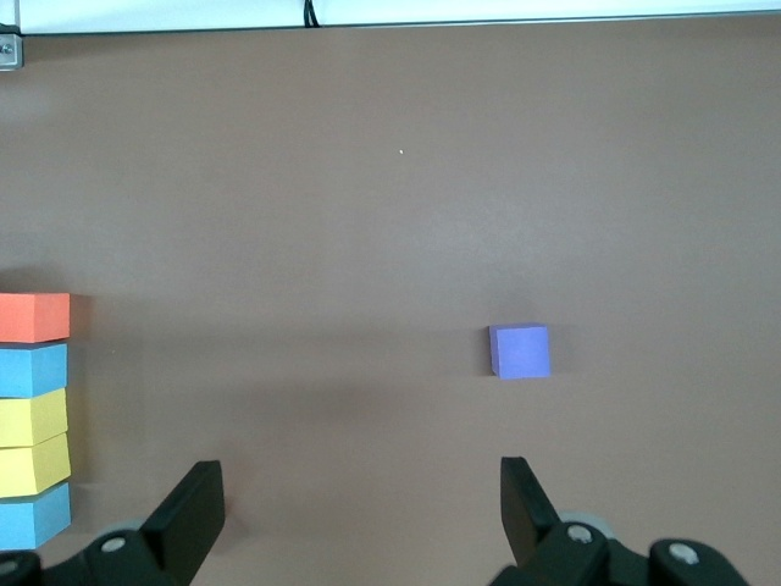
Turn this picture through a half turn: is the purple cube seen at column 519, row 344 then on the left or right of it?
Left
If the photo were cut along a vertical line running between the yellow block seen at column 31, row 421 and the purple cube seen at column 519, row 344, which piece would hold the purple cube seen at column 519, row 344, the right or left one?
Right
